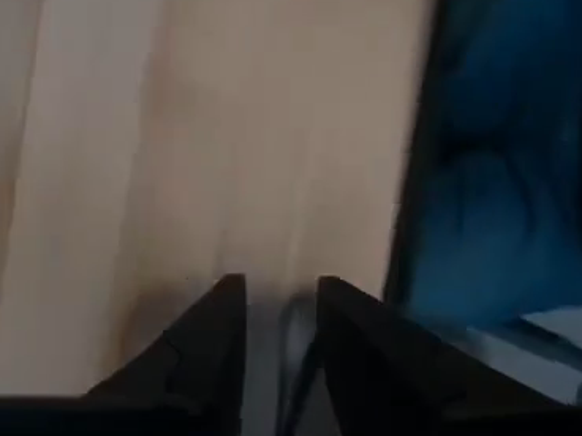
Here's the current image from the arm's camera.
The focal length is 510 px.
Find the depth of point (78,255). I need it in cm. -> Around 21.2 centimetres.
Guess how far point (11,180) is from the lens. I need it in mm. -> 196 millimetres, roughly.
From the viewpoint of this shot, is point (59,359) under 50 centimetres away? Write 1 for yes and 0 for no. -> 1
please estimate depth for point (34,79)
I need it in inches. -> Point (34,79) sits about 7.7 inches away.
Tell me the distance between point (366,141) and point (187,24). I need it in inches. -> I'd say 4.4 inches.
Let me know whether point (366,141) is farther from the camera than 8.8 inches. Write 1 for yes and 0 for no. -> 1
